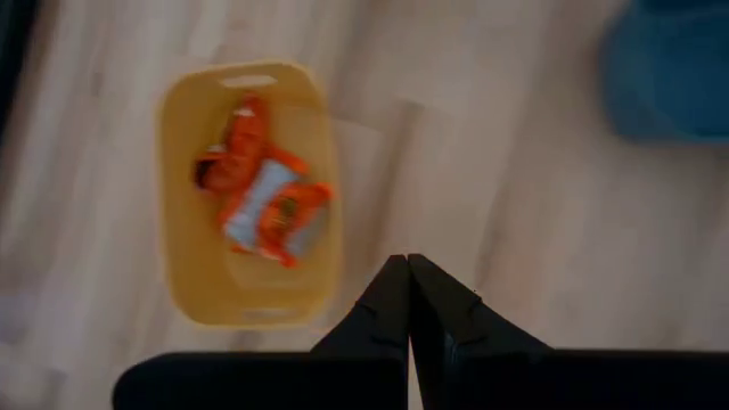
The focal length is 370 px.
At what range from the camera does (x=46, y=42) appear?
0.292 metres

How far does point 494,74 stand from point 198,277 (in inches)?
9.44

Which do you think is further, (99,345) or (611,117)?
(99,345)

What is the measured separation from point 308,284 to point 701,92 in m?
0.293

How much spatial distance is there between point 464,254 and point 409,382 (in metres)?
0.099

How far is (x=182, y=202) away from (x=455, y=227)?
18.1 cm

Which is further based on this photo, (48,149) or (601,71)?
(48,149)

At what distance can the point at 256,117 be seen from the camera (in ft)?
0.806

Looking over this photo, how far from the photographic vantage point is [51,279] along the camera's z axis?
0.294 meters

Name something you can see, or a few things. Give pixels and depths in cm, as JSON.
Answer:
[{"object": "yellow bin", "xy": [247, 195], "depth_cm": 24.8}]

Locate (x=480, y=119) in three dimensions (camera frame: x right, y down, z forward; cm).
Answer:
(7.8, -6.2, 25.6)

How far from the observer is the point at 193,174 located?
242 mm

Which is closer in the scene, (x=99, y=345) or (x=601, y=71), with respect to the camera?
(x=601, y=71)

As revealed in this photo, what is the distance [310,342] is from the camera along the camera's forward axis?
270mm

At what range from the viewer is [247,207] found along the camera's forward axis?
24.5 cm

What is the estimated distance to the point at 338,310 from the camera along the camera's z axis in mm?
268

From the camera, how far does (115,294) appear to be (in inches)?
11.33

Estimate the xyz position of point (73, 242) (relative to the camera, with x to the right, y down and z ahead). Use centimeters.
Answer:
(-23.5, 2.7, 29.1)
